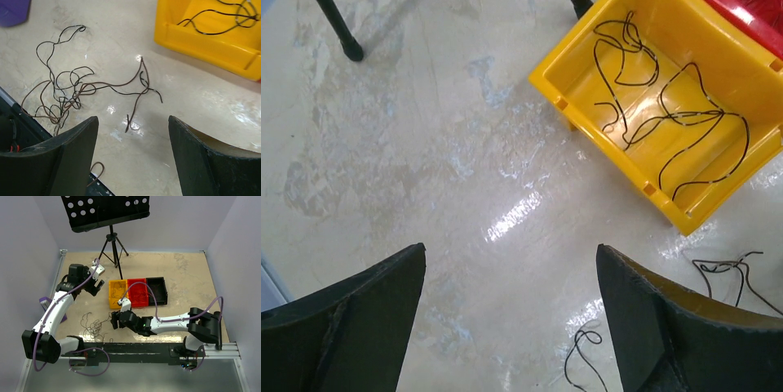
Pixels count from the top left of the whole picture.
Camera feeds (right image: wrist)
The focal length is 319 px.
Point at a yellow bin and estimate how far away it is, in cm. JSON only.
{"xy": [588, 66], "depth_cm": 29.5}
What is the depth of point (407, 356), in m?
0.354
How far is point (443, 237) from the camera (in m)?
0.342
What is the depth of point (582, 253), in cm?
31.2
